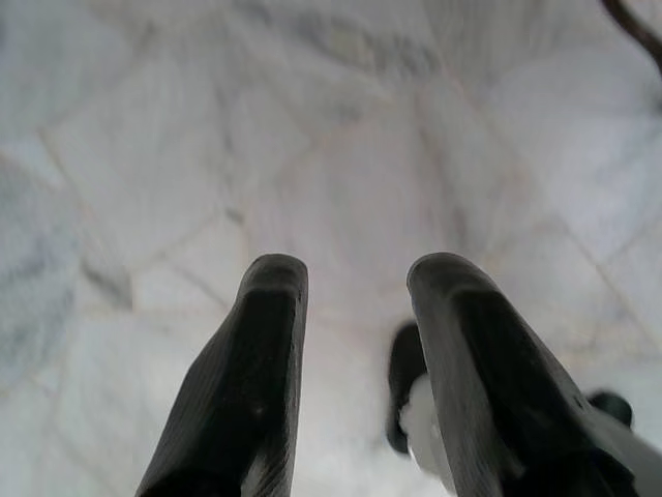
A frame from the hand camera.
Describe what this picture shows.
Two dark gripper fingers reach over a pale, stone-like floor, with a blurry black and white object partly hidden behind the right finger.

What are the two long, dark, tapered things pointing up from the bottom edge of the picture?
They are the two fingers of a gripper.

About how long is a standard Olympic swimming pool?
A standard Olympic swimming pool is 50 metres long.

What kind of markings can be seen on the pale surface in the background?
It has irregular grey patches and thin, crisscrossing vein-like lines.

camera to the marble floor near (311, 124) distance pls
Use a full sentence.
Along the camera's viewing axis, the marble floor near (311, 124) is 26.1 inches out.

